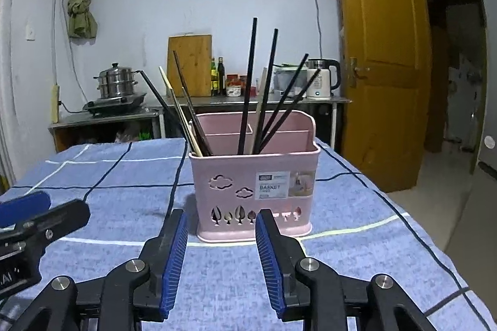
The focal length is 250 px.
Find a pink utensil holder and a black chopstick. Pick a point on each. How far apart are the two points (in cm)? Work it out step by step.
Pink utensil holder: at (233, 185), depth: about 27.4 cm
Black chopstick: at (245, 107), depth: about 24.7 cm
Offset across the image: about 8.1 cm
Depth offset = 27.4 - 24.7 = 2.7 cm
Straight-line distance = sqrt(offset across the image^2 + depth offset^2) = sqrt(8.1^2 + 2.7^2) = 8.5 cm
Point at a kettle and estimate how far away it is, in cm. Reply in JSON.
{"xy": [327, 81], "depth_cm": 129.3}
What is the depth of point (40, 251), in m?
0.100
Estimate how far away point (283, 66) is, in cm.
151.5
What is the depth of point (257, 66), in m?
1.703
